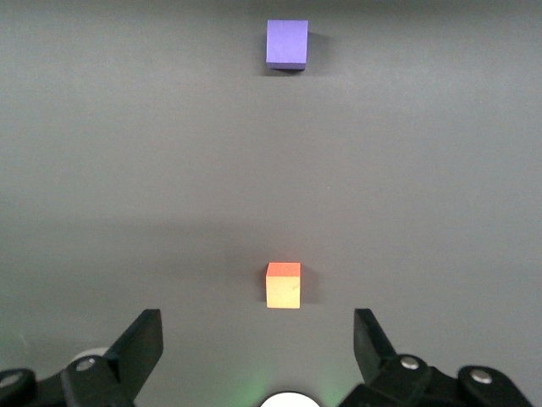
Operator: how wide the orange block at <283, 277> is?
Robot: ~6.1 centimeters.
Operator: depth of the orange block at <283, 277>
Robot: ~58.5 centimeters.
